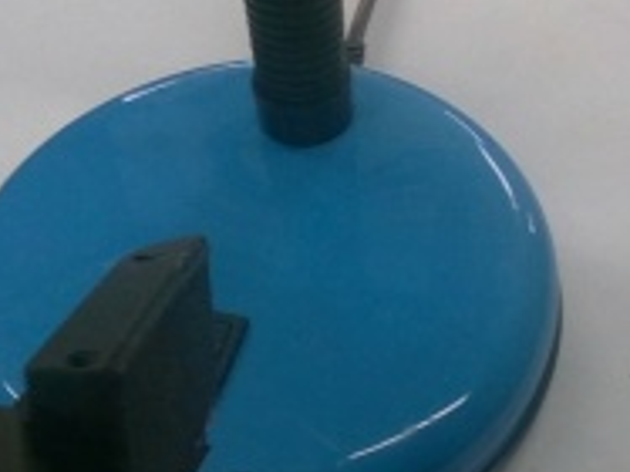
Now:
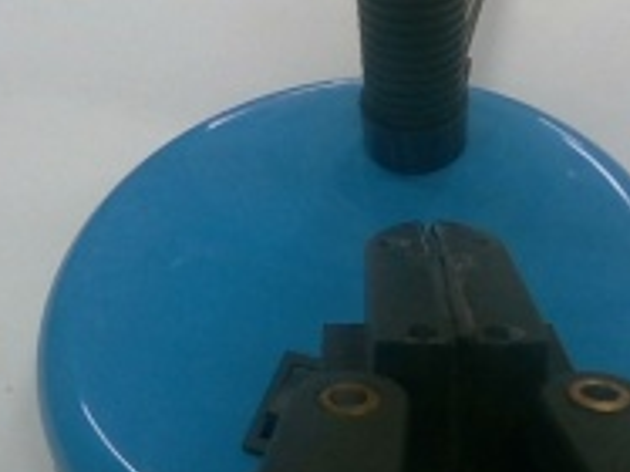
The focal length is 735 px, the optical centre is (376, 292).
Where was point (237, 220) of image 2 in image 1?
[139, 191]
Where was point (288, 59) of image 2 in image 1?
[194, 42]
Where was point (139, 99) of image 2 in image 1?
[48, 79]
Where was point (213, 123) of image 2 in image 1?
[117, 102]
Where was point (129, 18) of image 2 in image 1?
[38, 0]
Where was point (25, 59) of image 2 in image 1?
out of view
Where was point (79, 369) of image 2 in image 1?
out of view
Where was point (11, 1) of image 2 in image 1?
out of view
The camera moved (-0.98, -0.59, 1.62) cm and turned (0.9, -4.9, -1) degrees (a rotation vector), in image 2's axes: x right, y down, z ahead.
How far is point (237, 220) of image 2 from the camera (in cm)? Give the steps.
Same point in image 1: (139, 191)
Lens distortion: small
Corrected for the turn = (139, 191) rotated by (-0.9, 4.9, 1) degrees = (209, 201)
Shift in x = 209 − 237 = -28 px
Pixels from centre = 209 − 376 = -167 px
Depth = (focal length × move right − pixels from centre × move ahead) / shift = (735 × (-0.98) − (-167) × 1.62) / (-28) = (-720.3 − (-270.54)) / (-28) = -449.76 / (-28) = 16.1 cm
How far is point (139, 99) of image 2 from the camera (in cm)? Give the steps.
Same point in image 1: (48, 79)
Lens distortion: small
Corrected for the turn = (48, 79) rotated by (-0.9, 4.9, 1) degrees = (125, 93)
Shift in x = 125 − 139 = -14 px
Pixels from centre = 125 − 376 = -251 px
Depth = (focal length × move right − pixels from centre × move ahead) / shift = (735 × (-0.98) − (-251) × 1.62) / (-14) = (-720.3 − (-406.62)) / (-14) = -313.68 / (-14) = 22.4 cm
